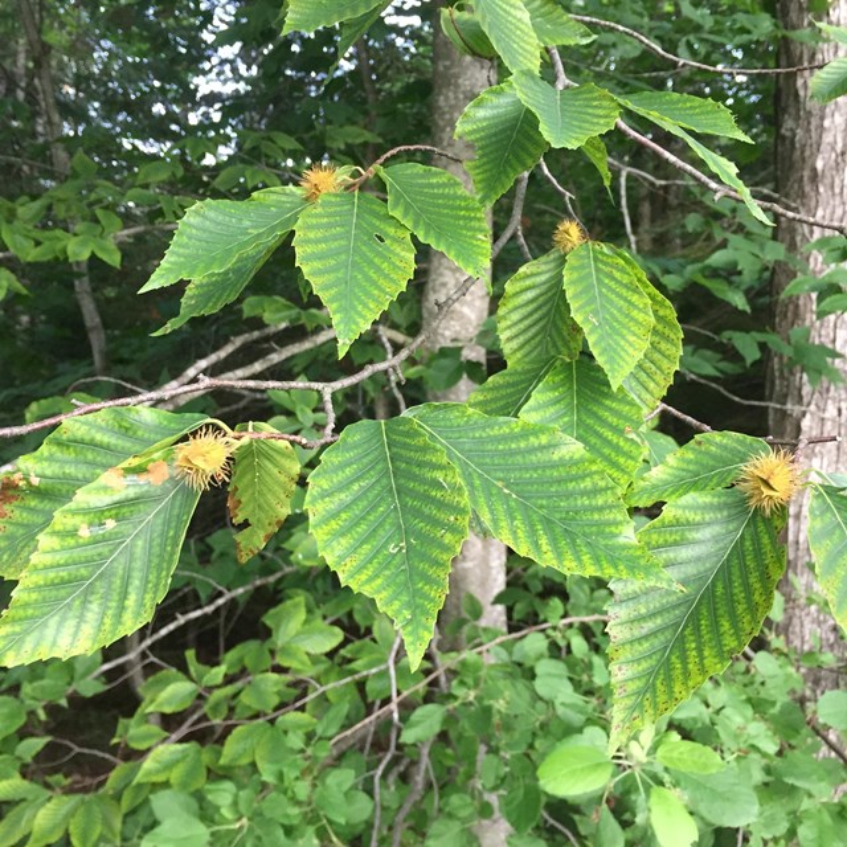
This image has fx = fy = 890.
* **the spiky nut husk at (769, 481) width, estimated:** 2.1 cm.
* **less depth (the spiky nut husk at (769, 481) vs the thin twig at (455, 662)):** The spiky nut husk.
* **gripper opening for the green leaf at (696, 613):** 4.6 cm.
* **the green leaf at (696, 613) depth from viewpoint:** 29.2 cm.
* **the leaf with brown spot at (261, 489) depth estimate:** 34.5 cm.
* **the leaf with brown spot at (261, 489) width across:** 2.4 cm.
